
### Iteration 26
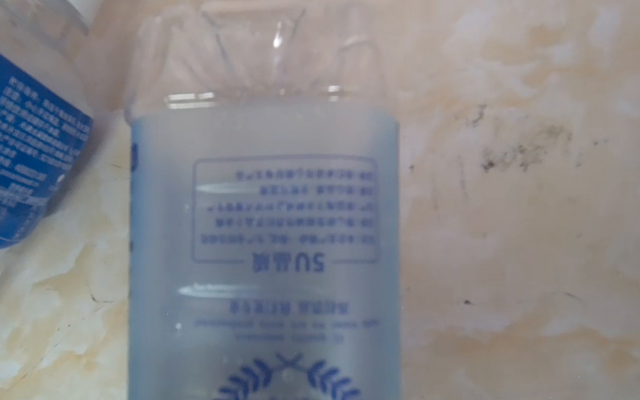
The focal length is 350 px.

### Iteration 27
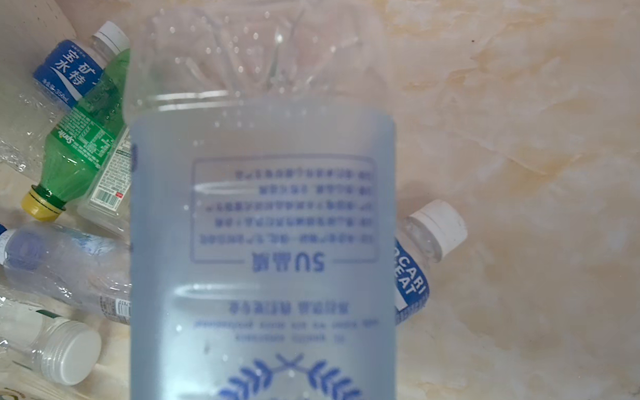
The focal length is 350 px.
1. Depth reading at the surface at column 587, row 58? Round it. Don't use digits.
Thirty-two centimetres
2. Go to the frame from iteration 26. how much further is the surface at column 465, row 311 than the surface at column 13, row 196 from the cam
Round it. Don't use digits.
Three centimetres
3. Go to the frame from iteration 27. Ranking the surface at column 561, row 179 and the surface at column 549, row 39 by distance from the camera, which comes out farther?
The surface at column 549, row 39
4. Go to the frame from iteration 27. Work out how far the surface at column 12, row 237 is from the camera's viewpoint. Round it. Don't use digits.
Twenty-four centimetres
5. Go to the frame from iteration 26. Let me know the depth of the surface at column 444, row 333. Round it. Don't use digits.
Eleven centimetres
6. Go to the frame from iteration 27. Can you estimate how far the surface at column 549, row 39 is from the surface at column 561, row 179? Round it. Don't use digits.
Twelve centimetres
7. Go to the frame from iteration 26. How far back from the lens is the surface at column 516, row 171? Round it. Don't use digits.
Twelve centimetres
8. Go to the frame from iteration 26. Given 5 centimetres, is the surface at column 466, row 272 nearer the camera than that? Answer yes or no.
No
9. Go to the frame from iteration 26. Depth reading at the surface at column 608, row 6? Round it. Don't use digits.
Thirteen centimetres
